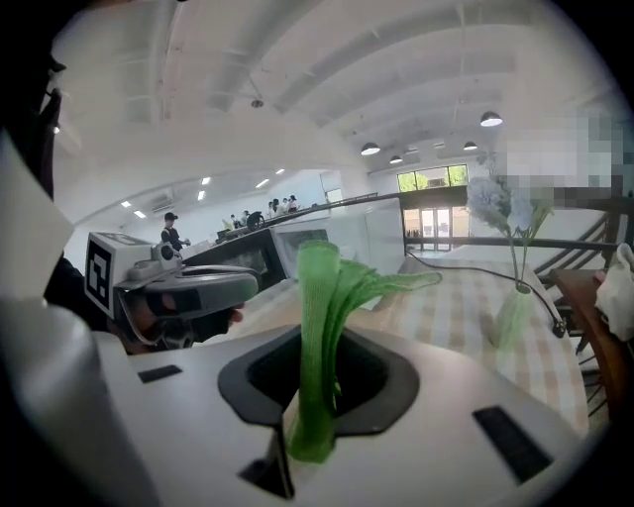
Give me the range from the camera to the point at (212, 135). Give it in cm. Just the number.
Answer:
195
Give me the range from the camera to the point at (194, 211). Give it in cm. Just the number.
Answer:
322
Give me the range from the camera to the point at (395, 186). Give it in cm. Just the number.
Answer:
586
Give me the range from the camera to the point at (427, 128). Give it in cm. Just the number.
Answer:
346
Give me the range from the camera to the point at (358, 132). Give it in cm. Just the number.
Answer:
400
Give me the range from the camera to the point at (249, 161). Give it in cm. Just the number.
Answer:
258
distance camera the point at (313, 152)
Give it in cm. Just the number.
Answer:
365
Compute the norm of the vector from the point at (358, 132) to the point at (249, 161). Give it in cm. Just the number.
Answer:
364
